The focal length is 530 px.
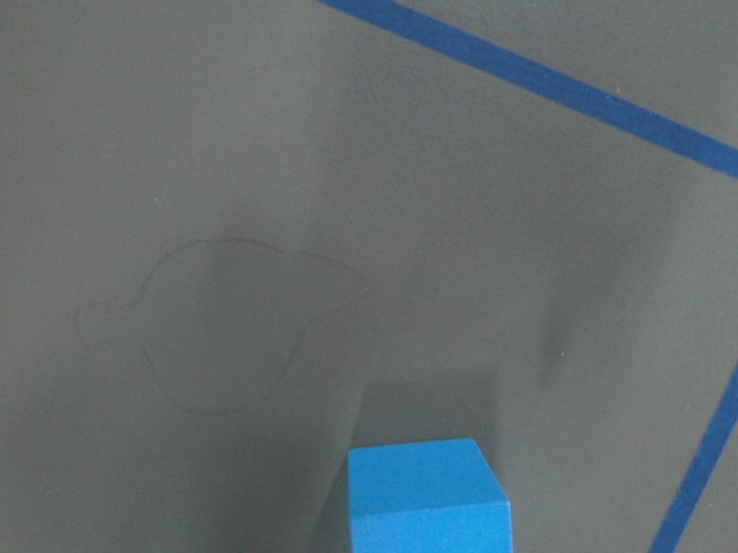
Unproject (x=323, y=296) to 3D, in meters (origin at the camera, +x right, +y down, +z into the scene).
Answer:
(-0.017, 0.008, 0.202)

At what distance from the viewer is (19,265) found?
19.5 cm

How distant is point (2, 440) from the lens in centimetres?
20.3

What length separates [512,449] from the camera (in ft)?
0.70

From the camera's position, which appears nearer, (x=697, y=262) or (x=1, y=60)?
(x=1, y=60)

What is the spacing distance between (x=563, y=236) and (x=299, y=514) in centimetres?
15.1

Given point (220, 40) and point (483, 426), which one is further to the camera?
point (483, 426)

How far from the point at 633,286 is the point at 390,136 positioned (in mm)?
111

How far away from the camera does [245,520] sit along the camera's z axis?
0.21 meters

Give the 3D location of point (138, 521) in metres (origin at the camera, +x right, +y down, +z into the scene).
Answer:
(-0.091, 0.097, 0.209)

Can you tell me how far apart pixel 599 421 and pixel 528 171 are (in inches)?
4.09

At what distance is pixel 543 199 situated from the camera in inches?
7.93

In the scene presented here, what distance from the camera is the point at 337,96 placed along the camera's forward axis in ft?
0.63

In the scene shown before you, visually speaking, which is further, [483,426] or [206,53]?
[483,426]

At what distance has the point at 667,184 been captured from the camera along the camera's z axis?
0.665ft

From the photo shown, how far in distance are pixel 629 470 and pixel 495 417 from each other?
0.06 meters

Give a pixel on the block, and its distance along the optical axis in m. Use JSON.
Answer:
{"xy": [428, 502], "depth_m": 0.161}

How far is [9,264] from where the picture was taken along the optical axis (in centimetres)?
19.5
